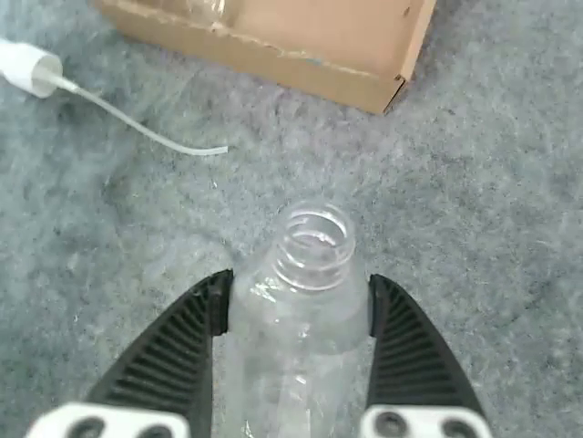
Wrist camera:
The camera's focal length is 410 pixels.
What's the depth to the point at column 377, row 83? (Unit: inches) Roughly 7.4 in.
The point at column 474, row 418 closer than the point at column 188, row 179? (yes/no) Yes.
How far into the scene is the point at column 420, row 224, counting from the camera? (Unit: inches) It's 8.6 in away.
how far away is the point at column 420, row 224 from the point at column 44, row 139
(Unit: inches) About 8.4 in, straight-line.
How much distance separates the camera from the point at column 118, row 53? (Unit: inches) 9.0 in, roughly.
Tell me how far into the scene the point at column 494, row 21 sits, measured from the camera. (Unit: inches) 8.7 in from the camera.
